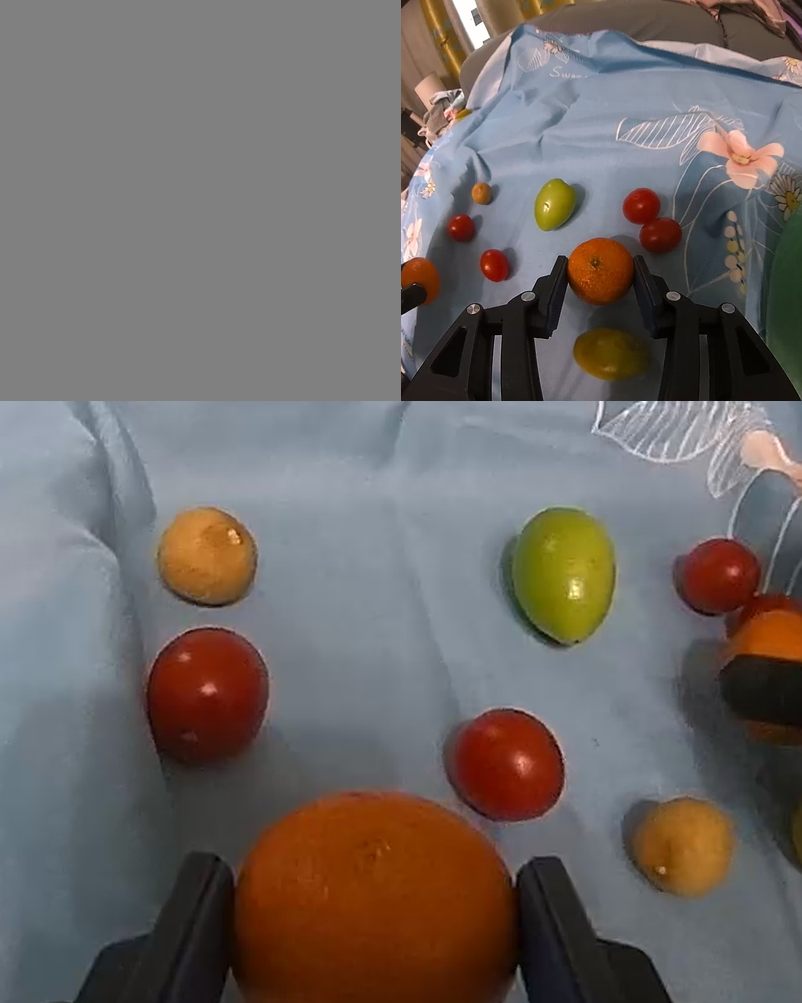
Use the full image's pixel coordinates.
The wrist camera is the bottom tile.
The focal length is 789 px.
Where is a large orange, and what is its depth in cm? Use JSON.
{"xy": [378, 932], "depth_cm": 10.1}
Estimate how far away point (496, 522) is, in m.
0.271
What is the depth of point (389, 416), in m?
0.259
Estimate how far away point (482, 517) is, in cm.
27.0
